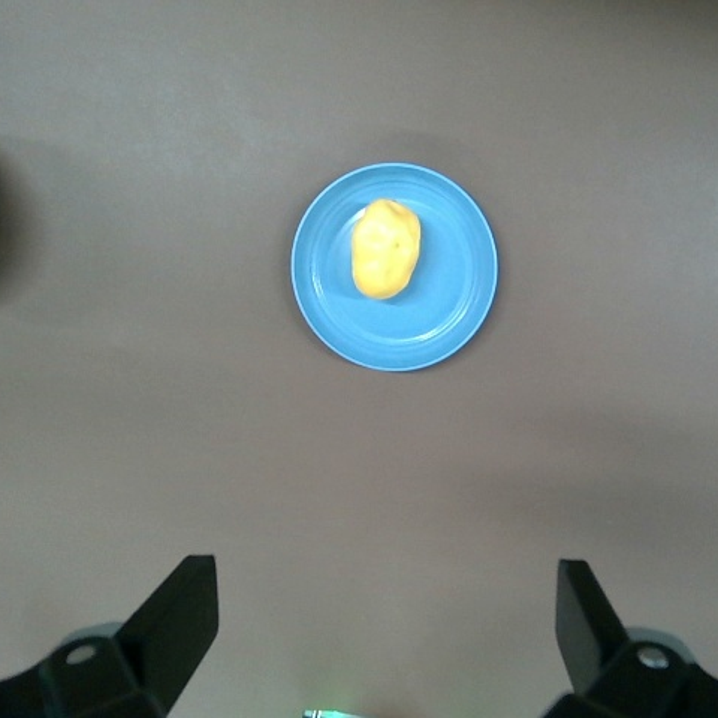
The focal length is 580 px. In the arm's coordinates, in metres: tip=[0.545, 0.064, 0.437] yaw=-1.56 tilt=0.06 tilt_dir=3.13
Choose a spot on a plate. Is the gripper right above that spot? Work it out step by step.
Plate: at (415, 329)
Spot straight below the gripper: (415, 346)
Gap right in the picture ~ 0.000 m
Gap up in the picture ~ 0.017 m
Picture right, in the arm's axes = (cos(yaw), sin(yaw)) = (cos(-1.56), sin(-1.56)) = (0.011, -1.000)
Picture up, in the arm's axes = (-sin(yaw), cos(yaw)) = (1.000, 0.011)
Move = gap right * picture right + gap up * picture up = 0.000 * (0.011, -1.000) + 0.017 * (1.000, 0.011) = (0.017, 0.000) m
Target = tip + move = (0.545, 0.064) + (0.017, 0.000) = (0.562, 0.064) m
Distance to move = sqrt(0.017**2 + 0.000**2) = 0.017 m
Lined up (within 0.02 m)? 0.017 < 0.02, so yes
